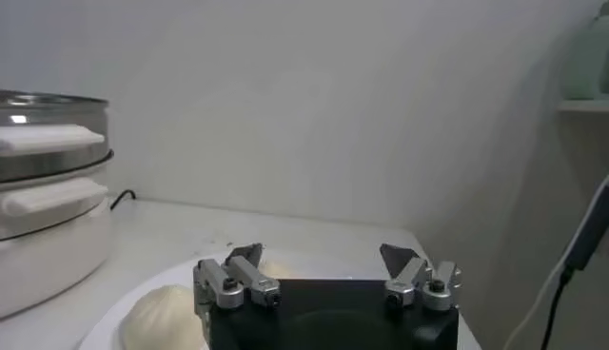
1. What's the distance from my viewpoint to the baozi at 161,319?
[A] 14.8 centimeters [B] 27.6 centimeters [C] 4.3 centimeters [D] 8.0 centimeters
B
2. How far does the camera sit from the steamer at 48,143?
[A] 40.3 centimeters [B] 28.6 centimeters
B
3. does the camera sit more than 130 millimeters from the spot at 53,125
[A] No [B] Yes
B
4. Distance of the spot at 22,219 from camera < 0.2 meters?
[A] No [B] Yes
A
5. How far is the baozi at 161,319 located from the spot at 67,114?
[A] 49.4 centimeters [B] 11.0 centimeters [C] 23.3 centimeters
C
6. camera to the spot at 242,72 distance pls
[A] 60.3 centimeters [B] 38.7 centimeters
A
